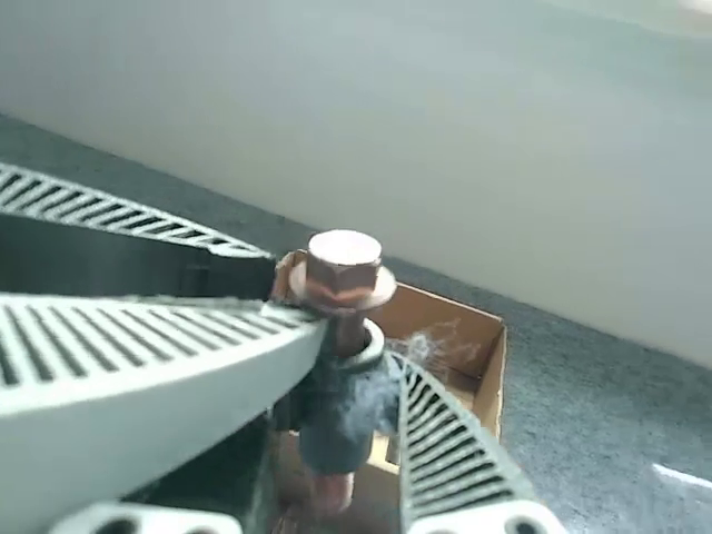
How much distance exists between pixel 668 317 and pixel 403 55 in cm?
31.6

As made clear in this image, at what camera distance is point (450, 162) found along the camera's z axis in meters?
0.44

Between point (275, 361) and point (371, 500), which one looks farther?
point (371, 500)

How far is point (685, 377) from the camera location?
0.42 meters

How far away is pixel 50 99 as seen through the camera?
0.57 meters

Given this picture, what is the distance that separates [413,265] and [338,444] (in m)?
0.39

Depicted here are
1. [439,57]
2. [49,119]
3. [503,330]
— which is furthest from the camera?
[49,119]

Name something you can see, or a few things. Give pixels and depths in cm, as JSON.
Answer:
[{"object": "dark sleeve", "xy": [340, 418], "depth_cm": 10.6}]

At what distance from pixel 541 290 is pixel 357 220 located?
18.5 cm

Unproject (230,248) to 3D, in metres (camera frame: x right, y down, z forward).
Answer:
(-0.029, -0.004, 0.107)

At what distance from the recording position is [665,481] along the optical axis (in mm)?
309

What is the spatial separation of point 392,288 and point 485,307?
0.36 metres

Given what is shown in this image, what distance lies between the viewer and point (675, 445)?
339mm

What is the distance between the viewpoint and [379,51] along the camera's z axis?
42.0cm

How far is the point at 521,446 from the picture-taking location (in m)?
0.31

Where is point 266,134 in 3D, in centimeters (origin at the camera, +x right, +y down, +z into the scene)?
(-10.0, -13.0, 49.0)

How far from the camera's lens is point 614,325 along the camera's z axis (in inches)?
17.70

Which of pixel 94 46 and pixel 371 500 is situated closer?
pixel 371 500
